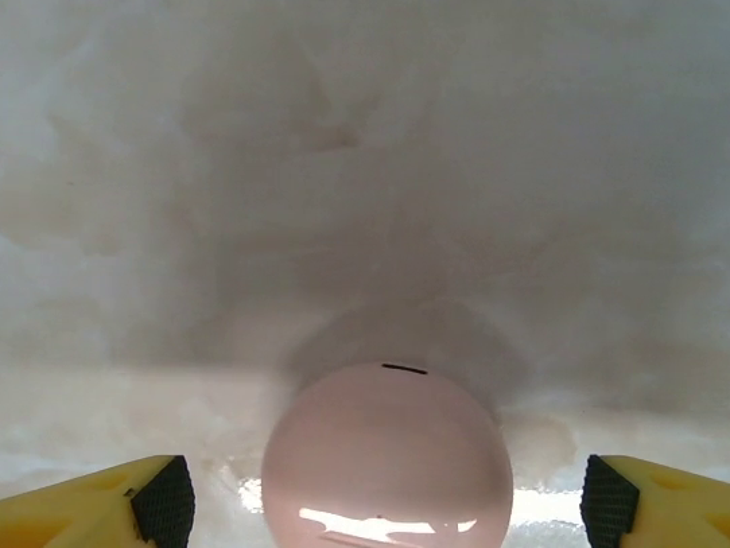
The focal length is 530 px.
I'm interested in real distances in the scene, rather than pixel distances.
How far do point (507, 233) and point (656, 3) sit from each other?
49 millimetres

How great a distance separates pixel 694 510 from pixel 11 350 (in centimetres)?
13.9

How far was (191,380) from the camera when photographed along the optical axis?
119mm

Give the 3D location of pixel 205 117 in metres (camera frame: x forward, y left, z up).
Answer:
(0.109, 0.032, 0.032)

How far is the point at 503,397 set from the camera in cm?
11.0

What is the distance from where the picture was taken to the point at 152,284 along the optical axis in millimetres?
117

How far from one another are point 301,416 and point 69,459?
0.215 feet

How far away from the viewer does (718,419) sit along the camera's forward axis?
0.104 meters

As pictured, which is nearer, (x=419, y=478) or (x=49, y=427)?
(x=419, y=478)

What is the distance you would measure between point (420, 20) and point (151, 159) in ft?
0.200

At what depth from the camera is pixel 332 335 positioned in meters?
0.113

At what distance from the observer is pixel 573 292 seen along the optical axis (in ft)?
0.341

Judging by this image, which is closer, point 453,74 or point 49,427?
point 453,74

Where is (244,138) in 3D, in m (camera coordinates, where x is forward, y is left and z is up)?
(0.108, 0.024, 0.027)

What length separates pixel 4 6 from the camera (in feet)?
0.363

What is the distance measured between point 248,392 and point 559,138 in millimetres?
84

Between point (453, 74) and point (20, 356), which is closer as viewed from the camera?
point (453, 74)

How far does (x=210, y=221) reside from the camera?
112mm

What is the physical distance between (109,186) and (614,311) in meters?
0.108

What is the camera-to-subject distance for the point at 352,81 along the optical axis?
103mm

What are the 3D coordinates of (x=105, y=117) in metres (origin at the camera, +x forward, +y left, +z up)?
(0.112, 0.054, 0.032)
